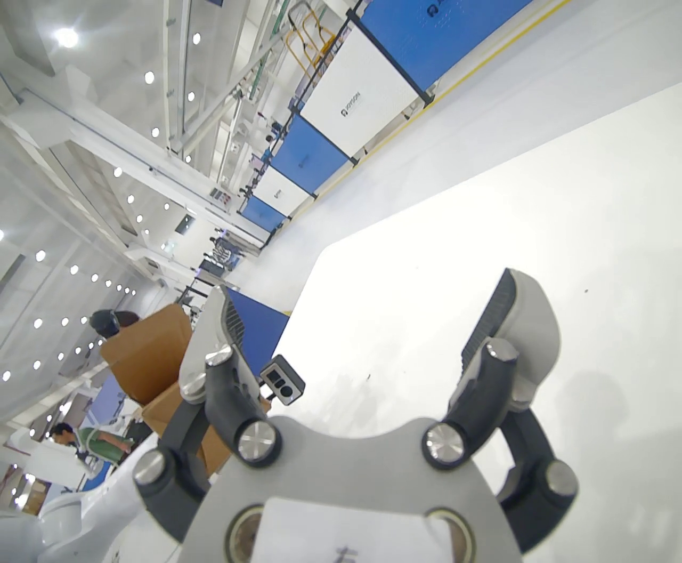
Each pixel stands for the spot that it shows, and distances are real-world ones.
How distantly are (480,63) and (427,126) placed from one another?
0.706 m

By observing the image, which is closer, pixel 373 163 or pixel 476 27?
pixel 476 27

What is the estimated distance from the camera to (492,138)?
1.639 metres

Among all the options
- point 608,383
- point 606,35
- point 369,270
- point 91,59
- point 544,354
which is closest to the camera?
point 544,354

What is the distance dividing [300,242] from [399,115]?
2.347 m

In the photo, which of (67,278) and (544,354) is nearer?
(544,354)

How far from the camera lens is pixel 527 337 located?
0.075 m

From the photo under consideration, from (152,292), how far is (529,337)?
731.6 cm

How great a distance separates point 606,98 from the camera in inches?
43.26

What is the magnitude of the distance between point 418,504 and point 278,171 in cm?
533.7

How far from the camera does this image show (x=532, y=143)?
134.8 centimetres

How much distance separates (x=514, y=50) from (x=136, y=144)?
14.983ft

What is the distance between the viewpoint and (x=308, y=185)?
5.001 meters

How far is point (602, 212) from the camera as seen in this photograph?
10.77 inches

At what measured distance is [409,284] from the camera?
46.3 centimetres

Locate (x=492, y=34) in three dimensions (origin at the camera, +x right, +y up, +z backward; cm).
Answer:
(142.5, 232.4, -239.2)

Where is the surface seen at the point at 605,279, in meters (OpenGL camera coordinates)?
(0.250, -0.008, -0.241)

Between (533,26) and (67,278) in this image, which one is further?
(67,278)

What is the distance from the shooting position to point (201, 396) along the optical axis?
79mm

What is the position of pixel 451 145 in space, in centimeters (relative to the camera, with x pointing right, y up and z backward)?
(82.8, 99.0, -201.8)

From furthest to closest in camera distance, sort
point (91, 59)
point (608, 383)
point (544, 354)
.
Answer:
point (91, 59), point (608, 383), point (544, 354)

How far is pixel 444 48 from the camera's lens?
2.424 meters

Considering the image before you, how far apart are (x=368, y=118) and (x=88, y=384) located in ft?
22.348
